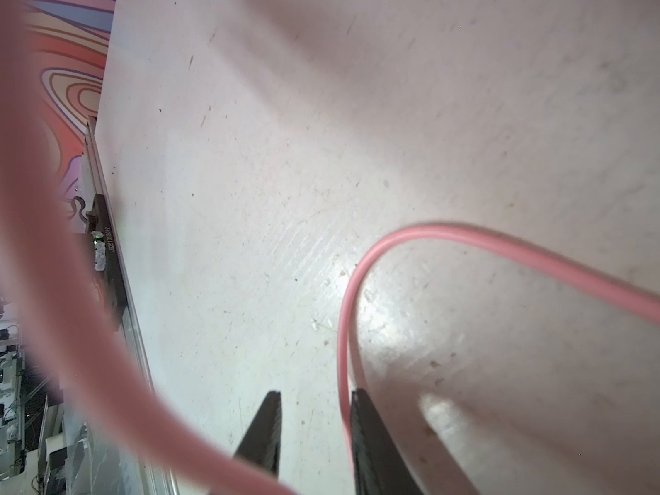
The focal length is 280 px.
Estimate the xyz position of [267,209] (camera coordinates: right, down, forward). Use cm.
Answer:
(-3.4, -1.9, 14.8)

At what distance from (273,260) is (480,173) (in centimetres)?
9.8

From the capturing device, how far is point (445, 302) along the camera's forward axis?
8.9 cm

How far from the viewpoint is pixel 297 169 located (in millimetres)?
133

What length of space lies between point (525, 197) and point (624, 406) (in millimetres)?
48

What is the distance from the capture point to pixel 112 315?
31.8 centimetres

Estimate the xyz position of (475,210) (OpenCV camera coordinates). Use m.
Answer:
(0.043, -0.010, 0.084)

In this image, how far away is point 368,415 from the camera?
8.2 cm

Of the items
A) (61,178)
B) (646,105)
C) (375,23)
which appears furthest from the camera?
(61,178)

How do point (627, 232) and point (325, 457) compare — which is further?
point (325, 457)

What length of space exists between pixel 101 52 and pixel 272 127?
0.547 metres

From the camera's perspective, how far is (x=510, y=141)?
7.9 cm

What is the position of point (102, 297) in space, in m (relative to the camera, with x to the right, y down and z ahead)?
(-0.285, 0.059, 0.335)

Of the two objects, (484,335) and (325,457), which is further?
(325,457)

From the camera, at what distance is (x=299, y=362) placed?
13.0 centimetres

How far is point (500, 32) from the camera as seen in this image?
0.081 m

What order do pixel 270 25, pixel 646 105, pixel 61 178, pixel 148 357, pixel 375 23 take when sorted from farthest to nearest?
1. pixel 61 178
2. pixel 148 357
3. pixel 270 25
4. pixel 375 23
5. pixel 646 105

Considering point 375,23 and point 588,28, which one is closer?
point 588,28

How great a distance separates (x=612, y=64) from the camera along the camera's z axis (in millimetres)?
67

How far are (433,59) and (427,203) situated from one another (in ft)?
0.146

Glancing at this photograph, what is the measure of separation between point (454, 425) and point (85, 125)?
0.717 m

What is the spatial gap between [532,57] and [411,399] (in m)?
0.100

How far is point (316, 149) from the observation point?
12.6cm
